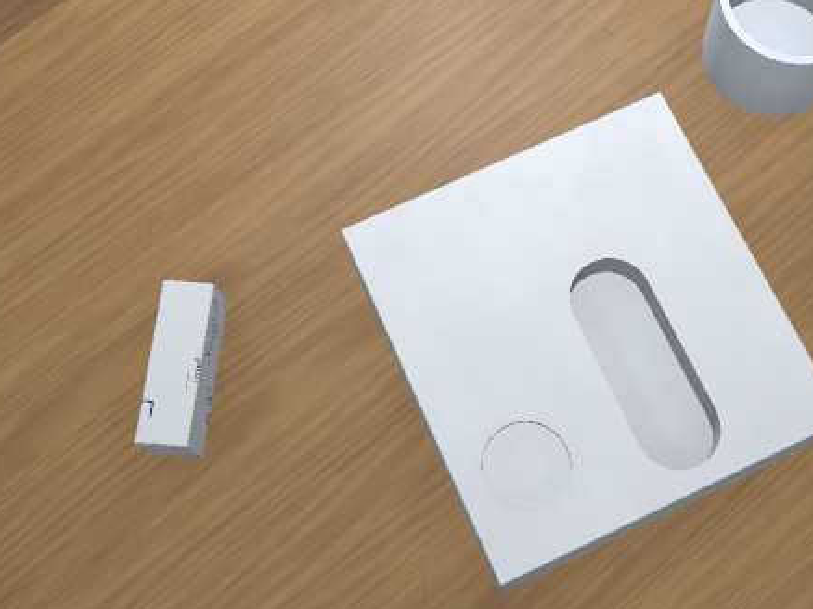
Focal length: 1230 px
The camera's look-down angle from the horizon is 74 deg.
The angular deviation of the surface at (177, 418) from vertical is 90 deg.
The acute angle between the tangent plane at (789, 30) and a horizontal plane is 0 deg.
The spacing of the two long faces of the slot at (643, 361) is 4.1 cm.
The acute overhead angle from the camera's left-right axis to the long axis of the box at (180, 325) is 84 deg.
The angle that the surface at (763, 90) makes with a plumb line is 1 deg.
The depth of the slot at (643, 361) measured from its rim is 2.3 cm.
